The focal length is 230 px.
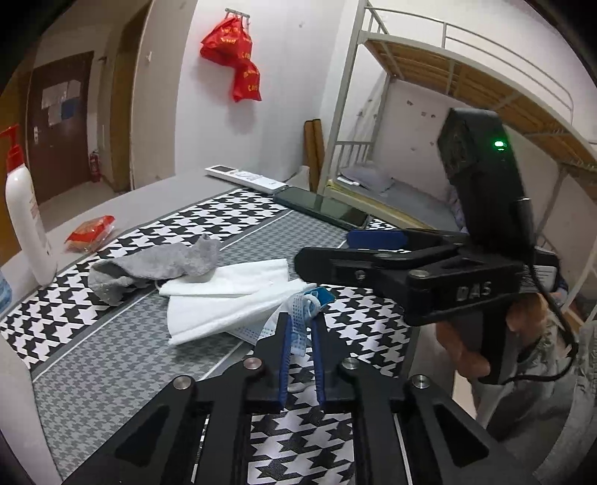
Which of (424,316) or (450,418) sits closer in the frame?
(450,418)

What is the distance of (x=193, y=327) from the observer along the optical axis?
15.4cm

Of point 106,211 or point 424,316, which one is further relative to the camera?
point 106,211

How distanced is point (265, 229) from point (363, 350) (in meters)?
0.209

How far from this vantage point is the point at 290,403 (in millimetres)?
140

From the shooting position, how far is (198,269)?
19.9 centimetres

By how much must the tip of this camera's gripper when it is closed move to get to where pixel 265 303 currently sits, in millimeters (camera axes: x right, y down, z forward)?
(-25, -3, 34)

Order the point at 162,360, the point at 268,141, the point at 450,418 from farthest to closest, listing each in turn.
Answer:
1. the point at 268,141
2. the point at 162,360
3. the point at 450,418

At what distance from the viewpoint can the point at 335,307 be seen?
0.224 m

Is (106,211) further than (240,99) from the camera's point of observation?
No

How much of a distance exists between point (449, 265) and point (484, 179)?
56 millimetres

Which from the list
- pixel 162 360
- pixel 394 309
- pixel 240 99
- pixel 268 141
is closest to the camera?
pixel 162 360

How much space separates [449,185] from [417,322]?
7.334ft

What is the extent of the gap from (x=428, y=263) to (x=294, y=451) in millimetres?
139

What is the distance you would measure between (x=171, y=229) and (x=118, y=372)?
0.210 m

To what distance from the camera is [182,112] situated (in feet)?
3.102

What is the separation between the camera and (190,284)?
0.627ft

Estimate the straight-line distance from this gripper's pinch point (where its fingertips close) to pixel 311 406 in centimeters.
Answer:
7.1

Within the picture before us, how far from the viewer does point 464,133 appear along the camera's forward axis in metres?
0.085

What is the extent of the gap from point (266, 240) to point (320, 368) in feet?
0.765

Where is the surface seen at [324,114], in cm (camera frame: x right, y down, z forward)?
(25.5, -151.8, 204.8)

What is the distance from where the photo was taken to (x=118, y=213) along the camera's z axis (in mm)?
291

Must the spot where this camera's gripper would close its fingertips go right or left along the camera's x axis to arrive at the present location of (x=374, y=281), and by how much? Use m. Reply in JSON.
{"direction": "right", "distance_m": 0.033}

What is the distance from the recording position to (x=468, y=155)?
0.092 metres

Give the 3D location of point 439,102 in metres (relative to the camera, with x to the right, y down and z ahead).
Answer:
(1.245, -1.406, 1.407)

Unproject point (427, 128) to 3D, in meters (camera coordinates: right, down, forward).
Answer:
(1.151, -1.193, 1.599)

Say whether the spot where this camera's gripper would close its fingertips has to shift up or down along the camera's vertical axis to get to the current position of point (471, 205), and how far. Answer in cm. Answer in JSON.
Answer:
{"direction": "up", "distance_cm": 6.9}
